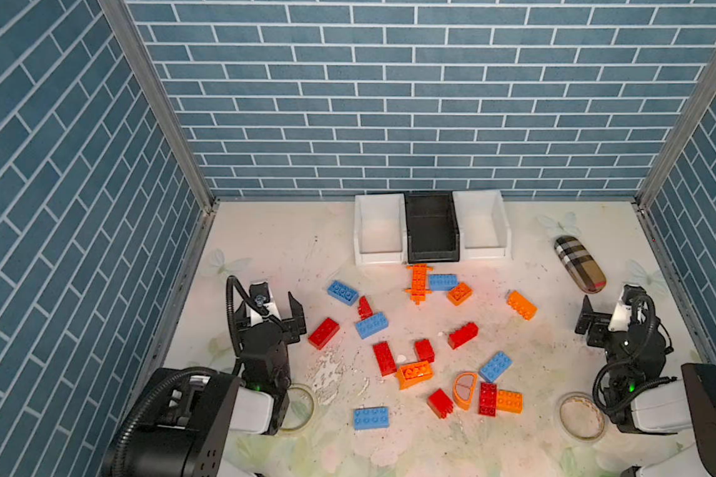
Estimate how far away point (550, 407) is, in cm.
88.6
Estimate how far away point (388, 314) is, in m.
1.009
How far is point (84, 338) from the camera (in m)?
0.793
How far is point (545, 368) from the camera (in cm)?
93.8
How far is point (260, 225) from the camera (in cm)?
119.1
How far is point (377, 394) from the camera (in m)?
0.899
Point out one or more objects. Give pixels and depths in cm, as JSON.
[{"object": "orange lego", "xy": [511, 401], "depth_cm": 87.0}, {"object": "small red lego piece", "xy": [365, 311], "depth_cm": 98.1}, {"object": "red lego", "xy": [465, 334], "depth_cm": 96.3}, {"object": "small red lego", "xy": [423, 349], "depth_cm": 93.4}, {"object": "red lego", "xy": [442, 404], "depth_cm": 86.6}, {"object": "orange arch lego", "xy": [465, 382], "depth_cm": 88.5}]
